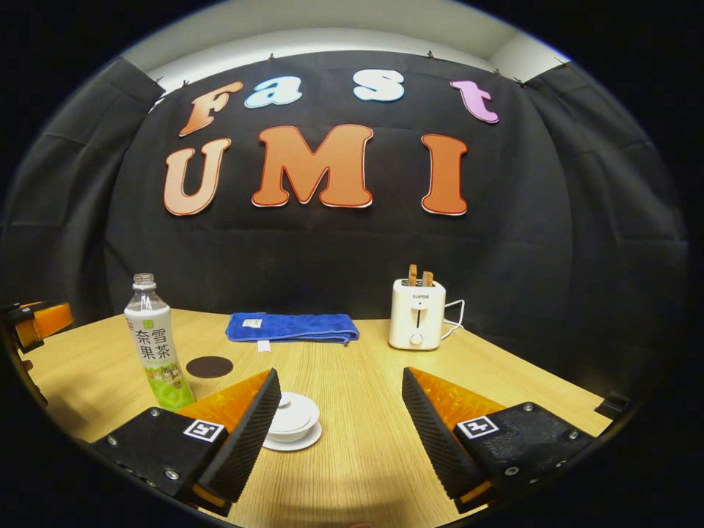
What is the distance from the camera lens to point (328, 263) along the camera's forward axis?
70.1cm

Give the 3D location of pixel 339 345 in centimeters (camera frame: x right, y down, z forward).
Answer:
(-2.7, 22.0, 53.1)

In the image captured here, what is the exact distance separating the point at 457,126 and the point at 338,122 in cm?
43.4

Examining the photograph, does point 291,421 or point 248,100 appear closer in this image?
point 291,421

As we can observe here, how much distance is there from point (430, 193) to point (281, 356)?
0.66 metres

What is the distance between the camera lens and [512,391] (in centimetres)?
25.6

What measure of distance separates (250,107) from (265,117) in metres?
0.11

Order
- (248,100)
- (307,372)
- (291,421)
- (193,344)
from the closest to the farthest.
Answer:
(291,421) → (307,372) → (193,344) → (248,100)

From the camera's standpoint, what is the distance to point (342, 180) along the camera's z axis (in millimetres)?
661

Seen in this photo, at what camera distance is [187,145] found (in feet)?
2.02

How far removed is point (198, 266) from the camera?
67.2cm

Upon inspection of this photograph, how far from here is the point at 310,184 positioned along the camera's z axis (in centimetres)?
65.6

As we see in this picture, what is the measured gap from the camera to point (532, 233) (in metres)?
0.64

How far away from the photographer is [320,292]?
2.331 ft

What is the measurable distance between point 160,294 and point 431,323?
3.035ft

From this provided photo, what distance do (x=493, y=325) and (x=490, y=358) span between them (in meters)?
0.39

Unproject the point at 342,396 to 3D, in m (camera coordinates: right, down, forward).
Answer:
(-0.011, 0.228, 0.304)

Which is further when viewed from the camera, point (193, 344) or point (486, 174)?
point (486, 174)

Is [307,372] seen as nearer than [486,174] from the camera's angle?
Yes

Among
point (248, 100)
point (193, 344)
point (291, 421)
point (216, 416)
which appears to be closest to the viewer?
point (216, 416)

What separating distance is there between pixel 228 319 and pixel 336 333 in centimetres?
37.0

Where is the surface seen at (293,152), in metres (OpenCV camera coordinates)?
(-0.174, -0.393, 0.636)
